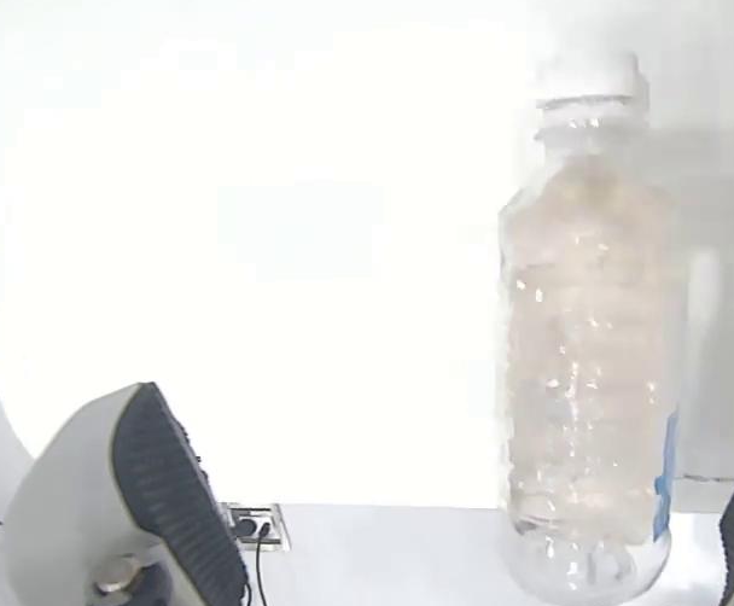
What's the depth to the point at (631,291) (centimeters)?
16.3 centimeters
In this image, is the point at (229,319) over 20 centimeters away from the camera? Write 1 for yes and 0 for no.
1
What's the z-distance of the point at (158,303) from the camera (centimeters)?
28.3 centimeters
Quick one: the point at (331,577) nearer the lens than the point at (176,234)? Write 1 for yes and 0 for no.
0
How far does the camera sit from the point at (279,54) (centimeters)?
23.6 centimeters
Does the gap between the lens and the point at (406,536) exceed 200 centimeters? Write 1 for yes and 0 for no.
0
